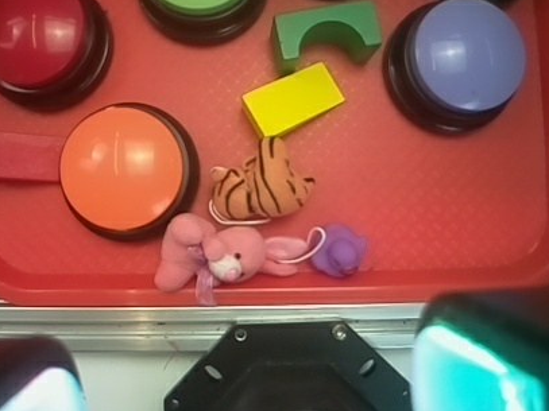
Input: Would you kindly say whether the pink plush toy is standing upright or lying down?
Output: Lying down
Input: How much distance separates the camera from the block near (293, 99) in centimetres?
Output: Somewhere near 27.5 cm.
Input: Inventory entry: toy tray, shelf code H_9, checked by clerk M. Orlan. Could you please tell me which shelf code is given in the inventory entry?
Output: The shelf code given is H_9.
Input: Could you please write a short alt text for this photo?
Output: A red tray holding colourful push buttons, toy blocks and small plush toys, seen from above.
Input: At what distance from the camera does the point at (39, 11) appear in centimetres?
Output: Depth: 25.0 cm.
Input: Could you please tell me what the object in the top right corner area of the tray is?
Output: It is a round push button with a blue top and a black base.
